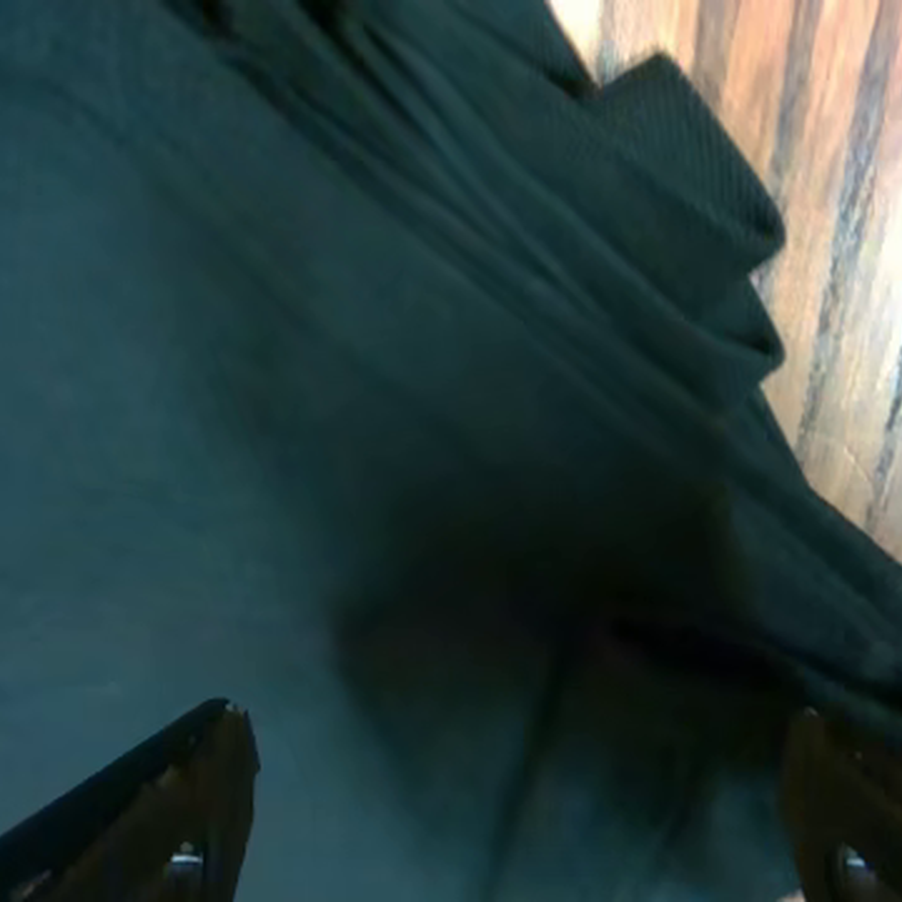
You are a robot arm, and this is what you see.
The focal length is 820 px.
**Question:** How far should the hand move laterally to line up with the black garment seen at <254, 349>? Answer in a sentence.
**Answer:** The left/right displacement of the black garment seen at <254, 349> relative to the tool tip is 1.4 in left.

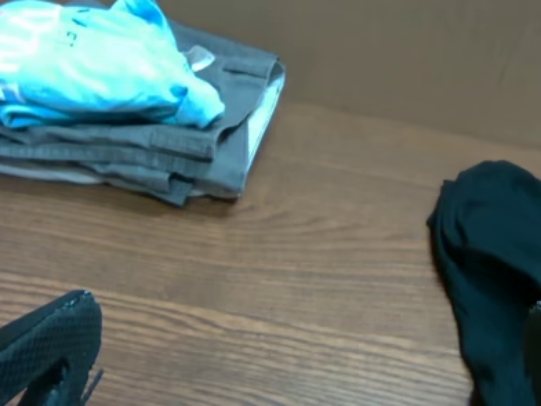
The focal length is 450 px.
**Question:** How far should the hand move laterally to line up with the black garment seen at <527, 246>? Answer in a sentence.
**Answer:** The left/right displacement of the black garment seen at <527, 246> relative to the tool tip is 7.0 in right.

